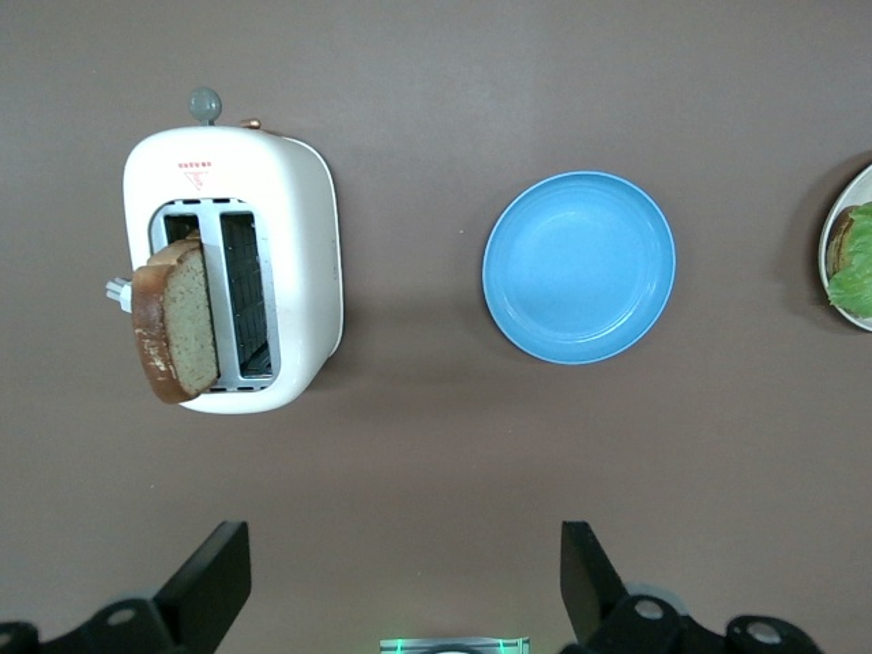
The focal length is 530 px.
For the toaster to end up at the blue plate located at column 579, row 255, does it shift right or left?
right
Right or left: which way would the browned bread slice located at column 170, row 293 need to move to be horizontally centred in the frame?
right
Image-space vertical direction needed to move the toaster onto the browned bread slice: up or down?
down
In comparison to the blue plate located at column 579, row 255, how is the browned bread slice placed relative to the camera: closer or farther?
closer
